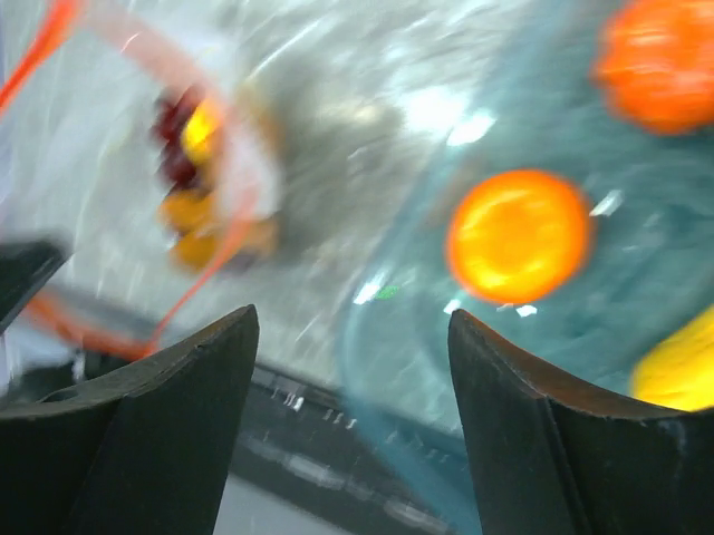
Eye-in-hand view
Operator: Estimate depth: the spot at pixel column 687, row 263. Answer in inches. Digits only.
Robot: 10.6
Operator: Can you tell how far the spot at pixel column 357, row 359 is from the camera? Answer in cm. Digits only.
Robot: 38.6
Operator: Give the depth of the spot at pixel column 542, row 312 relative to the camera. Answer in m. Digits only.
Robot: 0.312
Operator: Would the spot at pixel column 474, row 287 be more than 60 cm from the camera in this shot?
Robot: no
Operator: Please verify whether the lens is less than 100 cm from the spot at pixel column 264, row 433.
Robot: yes
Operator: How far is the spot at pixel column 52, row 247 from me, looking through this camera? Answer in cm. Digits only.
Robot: 22.5
